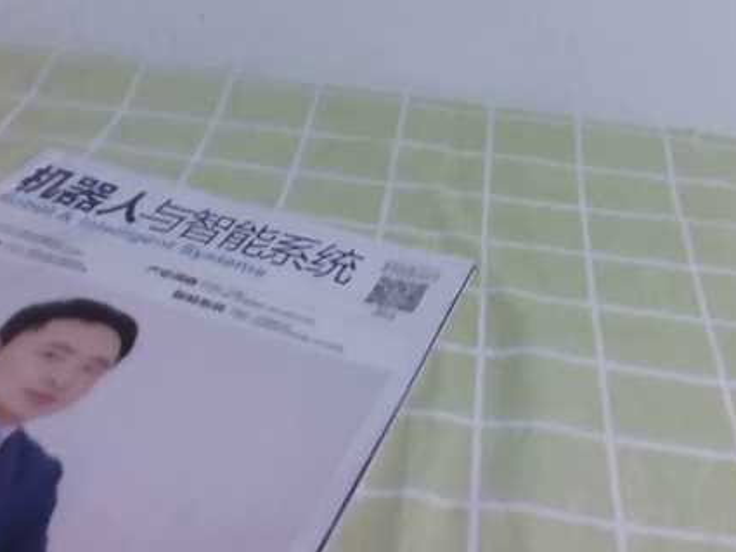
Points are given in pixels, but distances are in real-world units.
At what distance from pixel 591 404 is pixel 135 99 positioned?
12.00 inches

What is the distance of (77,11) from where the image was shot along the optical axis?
23.47 inches

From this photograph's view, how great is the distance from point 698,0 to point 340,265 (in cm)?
25.0

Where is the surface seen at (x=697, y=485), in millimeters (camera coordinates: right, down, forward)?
(115, 74, 367)

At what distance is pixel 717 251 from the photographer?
1.624 feet

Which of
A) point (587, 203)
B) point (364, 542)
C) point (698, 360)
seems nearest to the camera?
point (364, 542)

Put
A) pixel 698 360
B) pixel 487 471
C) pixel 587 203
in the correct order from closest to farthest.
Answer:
pixel 487 471 < pixel 698 360 < pixel 587 203

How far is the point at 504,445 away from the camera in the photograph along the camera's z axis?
37.6cm

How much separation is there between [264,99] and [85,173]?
0.393 ft

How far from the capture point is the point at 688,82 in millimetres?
577

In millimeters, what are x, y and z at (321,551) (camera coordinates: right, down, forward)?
(-14, 86, 332)

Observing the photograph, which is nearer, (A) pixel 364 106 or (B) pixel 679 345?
(B) pixel 679 345

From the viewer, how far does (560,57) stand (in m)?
0.58

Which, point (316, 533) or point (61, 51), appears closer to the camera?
point (316, 533)

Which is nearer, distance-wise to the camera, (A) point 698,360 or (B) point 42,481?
(B) point 42,481

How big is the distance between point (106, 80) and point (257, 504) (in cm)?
31.7

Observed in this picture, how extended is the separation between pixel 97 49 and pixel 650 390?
37.5 centimetres

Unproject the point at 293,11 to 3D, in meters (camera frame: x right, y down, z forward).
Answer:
(-0.041, -0.146, 0.579)

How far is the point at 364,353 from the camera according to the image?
0.41 meters

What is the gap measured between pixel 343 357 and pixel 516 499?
91mm

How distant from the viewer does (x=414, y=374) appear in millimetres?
403

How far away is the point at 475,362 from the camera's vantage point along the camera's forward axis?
412 mm

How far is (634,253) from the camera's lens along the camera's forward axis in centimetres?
48.7
